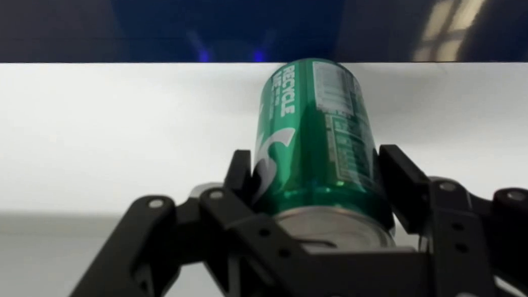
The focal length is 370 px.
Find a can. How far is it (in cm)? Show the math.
Pixel: (311, 101)
Edge pixels: (257, 176), (375, 147)
Apparent span = √((375 − 257)² + (176 − 147)²) = 122 px
Actual span ≈ 5.3 cm
Depth = focal length × actual span / apparent span = 370 × 5.3 / 122 = 16.1 cm
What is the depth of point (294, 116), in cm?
16.1
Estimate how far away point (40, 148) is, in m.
0.31
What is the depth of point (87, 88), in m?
0.25
